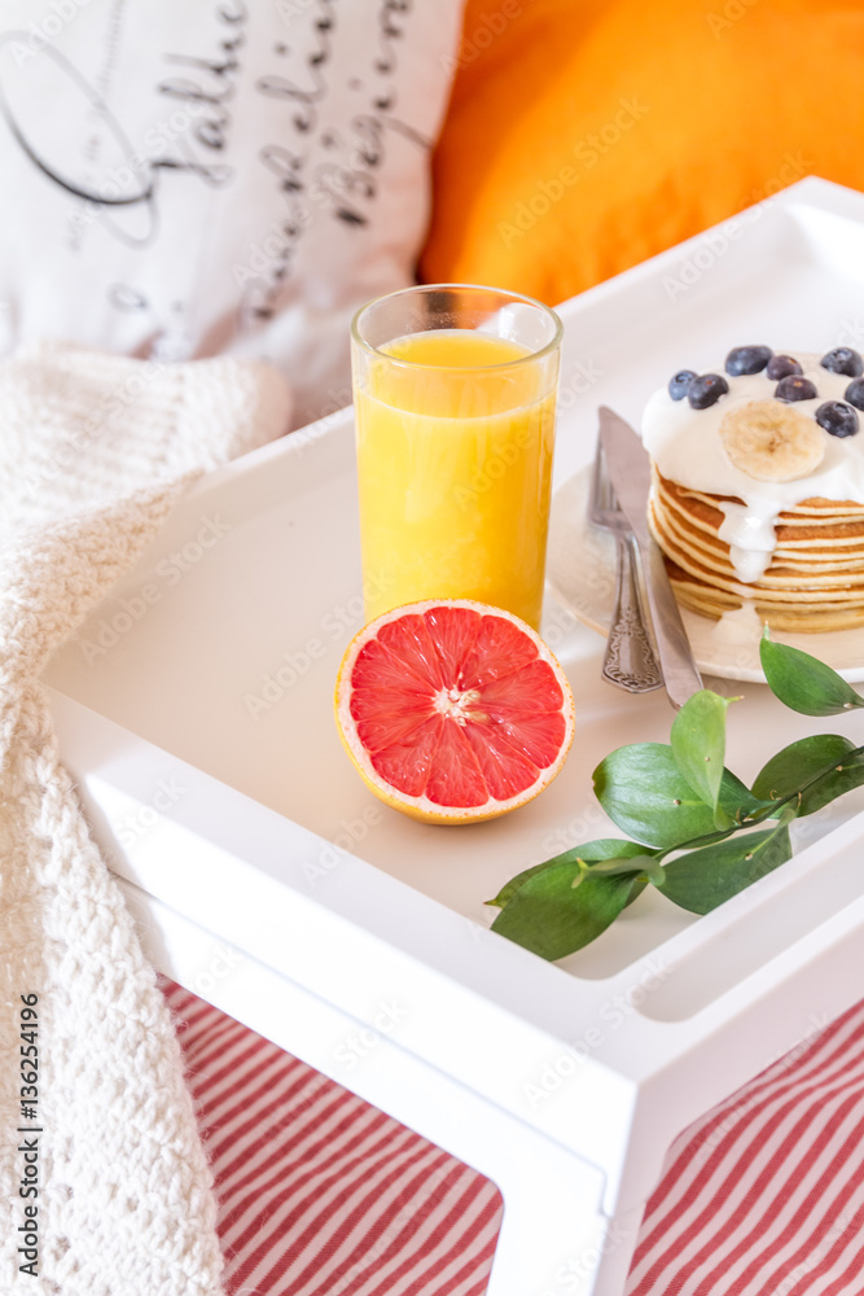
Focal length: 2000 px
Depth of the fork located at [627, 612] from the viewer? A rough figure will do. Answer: About 81 centimetres from the camera.
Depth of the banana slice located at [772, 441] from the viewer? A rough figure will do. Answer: About 80 centimetres from the camera.
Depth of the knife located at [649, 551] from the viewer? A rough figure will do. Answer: About 83 centimetres from the camera.
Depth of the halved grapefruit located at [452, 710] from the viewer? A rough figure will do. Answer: About 73 centimetres from the camera.
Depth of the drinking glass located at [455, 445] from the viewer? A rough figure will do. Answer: About 76 centimetres from the camera.
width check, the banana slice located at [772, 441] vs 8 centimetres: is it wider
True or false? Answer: false
